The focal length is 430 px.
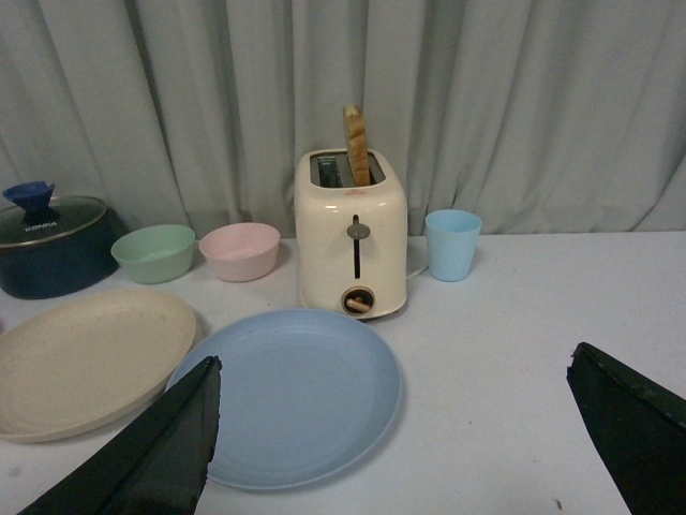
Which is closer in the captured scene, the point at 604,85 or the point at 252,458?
the point at 252,458

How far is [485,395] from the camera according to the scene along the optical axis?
429 mm

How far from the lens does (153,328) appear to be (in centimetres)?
52.2

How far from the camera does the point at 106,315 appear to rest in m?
0.55

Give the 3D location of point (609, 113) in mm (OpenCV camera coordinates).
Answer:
(381, -214, 605)

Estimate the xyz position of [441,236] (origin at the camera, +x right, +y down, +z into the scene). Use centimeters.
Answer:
(13.2, -3.5, 57.9)

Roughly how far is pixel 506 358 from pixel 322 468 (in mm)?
240

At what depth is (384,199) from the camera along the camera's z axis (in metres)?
0.47

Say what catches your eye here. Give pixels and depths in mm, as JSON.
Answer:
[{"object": "blue plate", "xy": [289, 396], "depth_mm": 424}]

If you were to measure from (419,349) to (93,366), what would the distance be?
365 millimetres

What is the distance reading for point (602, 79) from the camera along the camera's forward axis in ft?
1.90

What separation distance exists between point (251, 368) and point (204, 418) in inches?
15.19

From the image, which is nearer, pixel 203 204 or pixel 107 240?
pixel 107 240

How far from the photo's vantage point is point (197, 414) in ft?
0.28

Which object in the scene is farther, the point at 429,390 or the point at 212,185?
the point at 212,185

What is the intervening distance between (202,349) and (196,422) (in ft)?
1.29

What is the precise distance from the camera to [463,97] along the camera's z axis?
1.915 ft

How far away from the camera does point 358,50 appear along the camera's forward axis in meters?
0.56
